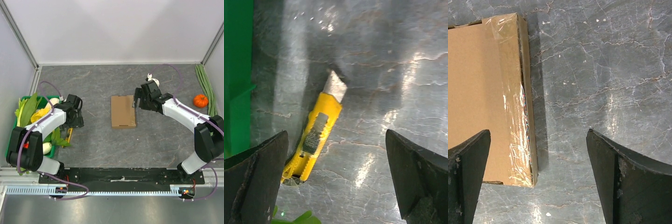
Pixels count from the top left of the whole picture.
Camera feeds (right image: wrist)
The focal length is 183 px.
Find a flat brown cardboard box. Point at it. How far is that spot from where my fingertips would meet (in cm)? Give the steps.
Where the fingertips would meet: pixel (537, 134), depth ≈ 14.9 cm
Flat brown cardboard box: pixel (466, 84), depth ≈ 21.7 cm
Forward = object depth - fingertip depth = 21.7 - 14.9 = 6.8 cm
Right of the fingertips ≈ -8.5 cm
Down from the fingertips ≈ -5.2 cm
Straight-line distance = √(forward² + right² + down²) = √(6.8² + (-8.5)² + (-5.2)²) = 12.1 cm
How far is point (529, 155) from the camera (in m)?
0.215
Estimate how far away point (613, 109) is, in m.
0.215
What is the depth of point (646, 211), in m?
0.070
